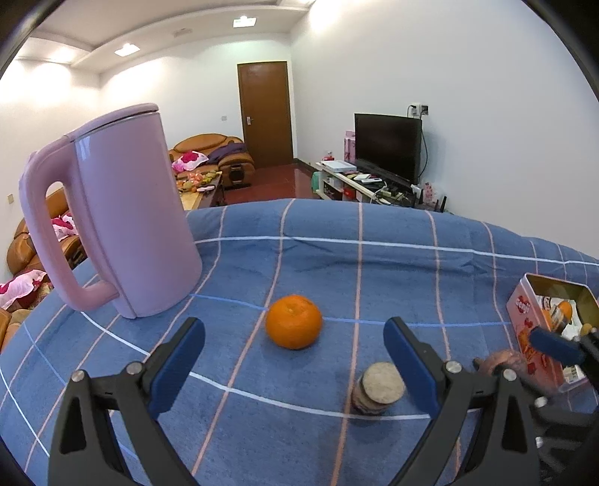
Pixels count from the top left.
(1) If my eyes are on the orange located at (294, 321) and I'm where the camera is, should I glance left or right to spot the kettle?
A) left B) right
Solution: A
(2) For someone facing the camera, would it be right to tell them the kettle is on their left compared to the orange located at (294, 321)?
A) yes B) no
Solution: B
